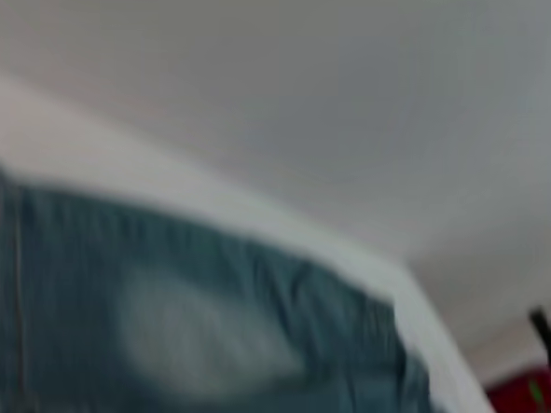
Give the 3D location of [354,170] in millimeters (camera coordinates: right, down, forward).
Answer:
(87, -40, 622)

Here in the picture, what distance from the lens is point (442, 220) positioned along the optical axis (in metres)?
0.789

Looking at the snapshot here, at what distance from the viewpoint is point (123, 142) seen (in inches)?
17.82

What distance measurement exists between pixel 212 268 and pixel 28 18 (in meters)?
0.206

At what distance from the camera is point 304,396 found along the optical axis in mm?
344

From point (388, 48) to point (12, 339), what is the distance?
1.212 ft

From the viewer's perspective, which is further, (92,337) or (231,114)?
(231,114)

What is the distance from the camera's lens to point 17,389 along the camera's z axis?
23.1 centimetres

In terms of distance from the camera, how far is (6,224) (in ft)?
0.942

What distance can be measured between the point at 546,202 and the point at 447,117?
1.148ft

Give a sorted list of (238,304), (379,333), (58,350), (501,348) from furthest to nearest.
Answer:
(501,348) → (379,333) → (238,304) → (58,350)

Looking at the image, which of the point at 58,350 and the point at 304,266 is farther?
the point at 304,266

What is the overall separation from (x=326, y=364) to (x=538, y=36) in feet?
1.179

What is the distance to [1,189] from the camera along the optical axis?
304mm

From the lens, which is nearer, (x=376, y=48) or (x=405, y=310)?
(x=376, y=48)

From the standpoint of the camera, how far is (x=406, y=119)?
0.575 m

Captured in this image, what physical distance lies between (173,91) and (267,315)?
0.192 meters

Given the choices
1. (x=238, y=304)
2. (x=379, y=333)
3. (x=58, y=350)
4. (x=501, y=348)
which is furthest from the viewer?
(x=501, y=348)

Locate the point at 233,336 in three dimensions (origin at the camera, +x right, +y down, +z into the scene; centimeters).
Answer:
(-2.8, 8.8, 38.6)

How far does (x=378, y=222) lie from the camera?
29.08 inches

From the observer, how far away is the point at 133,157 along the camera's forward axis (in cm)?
45.1

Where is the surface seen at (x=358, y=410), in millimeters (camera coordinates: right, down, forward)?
(57, 140, 394)

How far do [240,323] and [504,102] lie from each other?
388mm
